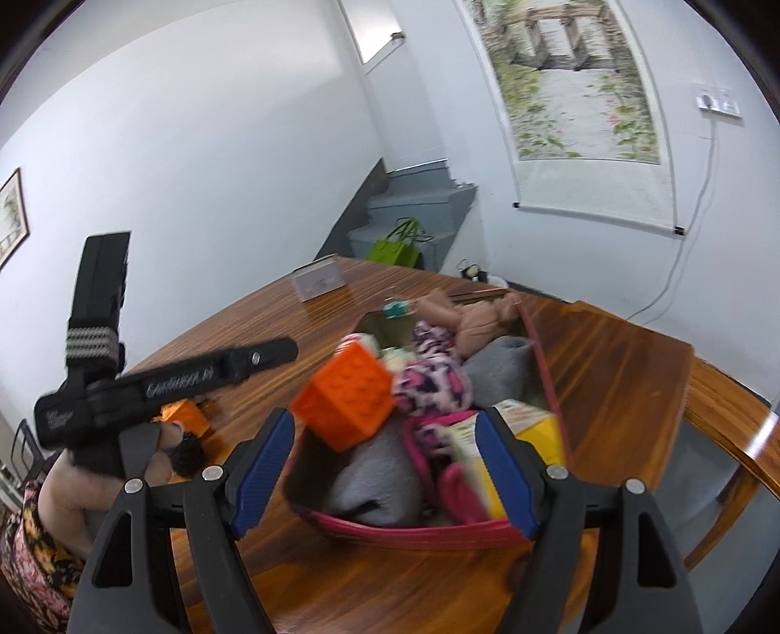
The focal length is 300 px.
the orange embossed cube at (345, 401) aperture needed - 0.070 m
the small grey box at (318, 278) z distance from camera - 0.625 m
